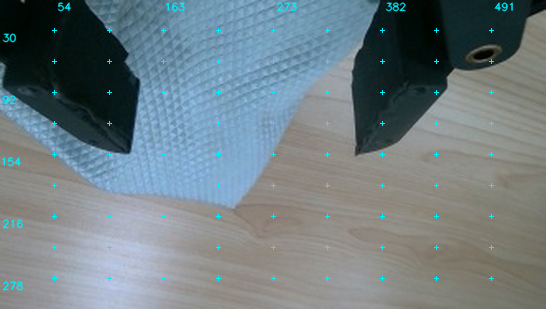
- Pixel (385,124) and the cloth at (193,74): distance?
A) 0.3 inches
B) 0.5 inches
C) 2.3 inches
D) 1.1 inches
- C)
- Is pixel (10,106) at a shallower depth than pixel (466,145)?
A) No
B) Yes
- B)
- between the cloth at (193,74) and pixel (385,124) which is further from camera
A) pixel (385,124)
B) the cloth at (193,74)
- B)
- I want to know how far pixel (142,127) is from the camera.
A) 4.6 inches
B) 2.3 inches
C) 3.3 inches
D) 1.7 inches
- A)
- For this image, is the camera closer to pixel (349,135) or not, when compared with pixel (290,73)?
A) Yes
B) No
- B)
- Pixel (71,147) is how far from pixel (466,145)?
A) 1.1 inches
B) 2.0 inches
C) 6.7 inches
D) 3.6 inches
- C)
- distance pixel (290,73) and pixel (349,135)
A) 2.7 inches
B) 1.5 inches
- A)
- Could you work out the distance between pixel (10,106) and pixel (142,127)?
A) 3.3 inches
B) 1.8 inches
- B)
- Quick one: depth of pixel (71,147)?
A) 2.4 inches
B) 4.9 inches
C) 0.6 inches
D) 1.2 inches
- B)
